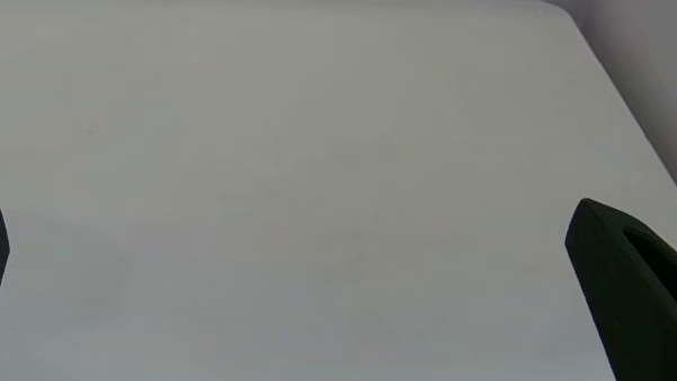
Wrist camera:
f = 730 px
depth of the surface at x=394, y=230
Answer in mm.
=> 451 millimeters
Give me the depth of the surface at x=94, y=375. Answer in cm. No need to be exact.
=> 34 centimeters
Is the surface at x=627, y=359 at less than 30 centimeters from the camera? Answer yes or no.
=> yes
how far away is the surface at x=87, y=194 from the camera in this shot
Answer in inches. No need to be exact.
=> 18 inches
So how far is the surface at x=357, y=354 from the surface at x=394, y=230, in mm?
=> 102 millimeters
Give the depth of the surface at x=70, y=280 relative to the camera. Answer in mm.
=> 387 millimeters
